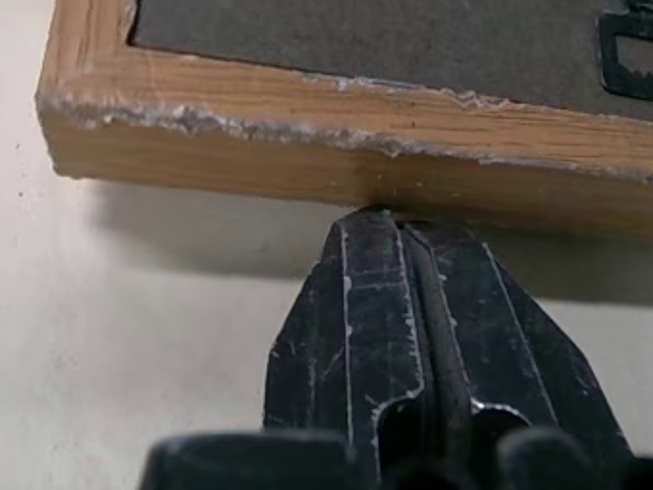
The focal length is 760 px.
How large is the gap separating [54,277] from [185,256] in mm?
18

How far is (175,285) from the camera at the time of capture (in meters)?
0.10

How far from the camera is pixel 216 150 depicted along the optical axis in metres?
0.10

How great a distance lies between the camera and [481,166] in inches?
3.80

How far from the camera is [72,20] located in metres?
0.10

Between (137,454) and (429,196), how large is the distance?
5.1cm

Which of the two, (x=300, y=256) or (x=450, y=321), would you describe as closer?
(x=450, y=321)

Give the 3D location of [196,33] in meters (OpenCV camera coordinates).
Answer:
(-0.017, -0.027, 0.096)

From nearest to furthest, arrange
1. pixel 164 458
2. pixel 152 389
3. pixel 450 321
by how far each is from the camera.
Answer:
pixel 164 458
pixel 450 321
pixel 152 389

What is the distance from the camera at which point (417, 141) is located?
94 mm

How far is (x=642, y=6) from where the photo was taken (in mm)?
111

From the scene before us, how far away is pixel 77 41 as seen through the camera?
9.7 cm

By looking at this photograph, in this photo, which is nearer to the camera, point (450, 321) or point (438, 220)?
point (450, 321)

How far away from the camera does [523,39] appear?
0.10 metres

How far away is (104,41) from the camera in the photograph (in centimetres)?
9.7

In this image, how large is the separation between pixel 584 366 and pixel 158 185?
2.49 inches

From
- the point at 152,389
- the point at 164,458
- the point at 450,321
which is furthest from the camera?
the point at 152,389

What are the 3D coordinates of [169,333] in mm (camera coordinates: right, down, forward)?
(-21, 12, 102)

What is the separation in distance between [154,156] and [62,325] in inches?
1.00

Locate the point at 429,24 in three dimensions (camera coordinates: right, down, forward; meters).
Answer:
(0.014, -0.030, 0.101)

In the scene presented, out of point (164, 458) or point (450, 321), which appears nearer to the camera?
point (164, 458)

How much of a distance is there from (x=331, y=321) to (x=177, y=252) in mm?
28

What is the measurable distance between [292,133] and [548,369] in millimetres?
43
